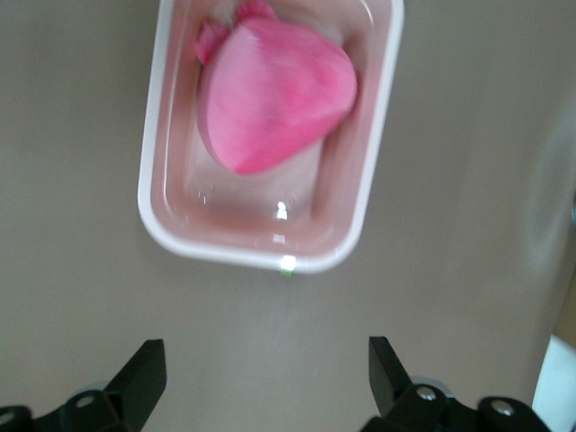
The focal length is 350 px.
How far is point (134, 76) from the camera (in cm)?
44.5
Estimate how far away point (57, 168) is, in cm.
45.1
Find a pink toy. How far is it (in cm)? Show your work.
Pixel: (279, 83)
Edge pixels: (198, 116), (336, 45)
Size in the image = sqrt((336 - 198)^2 + (116 - 45)^2) = 155 px
Actual size ≈ 17.1 cm
Depth = focal length * actual size / size in the image = 350 * 17.1 / 155 = 38.6 cm
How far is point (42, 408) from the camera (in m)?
0.500
